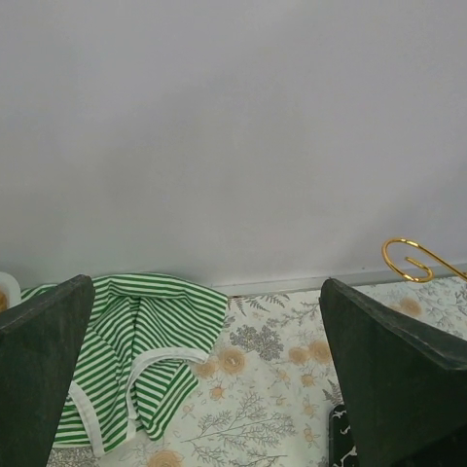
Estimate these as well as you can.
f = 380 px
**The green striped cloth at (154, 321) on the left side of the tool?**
yes

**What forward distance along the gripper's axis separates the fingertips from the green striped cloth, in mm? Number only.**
188

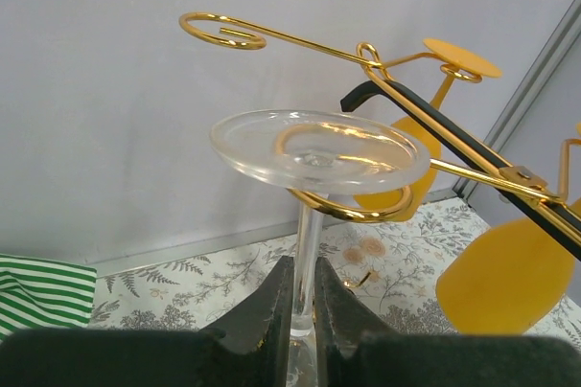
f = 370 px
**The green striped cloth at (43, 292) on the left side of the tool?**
yes

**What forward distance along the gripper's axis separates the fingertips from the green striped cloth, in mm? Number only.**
87

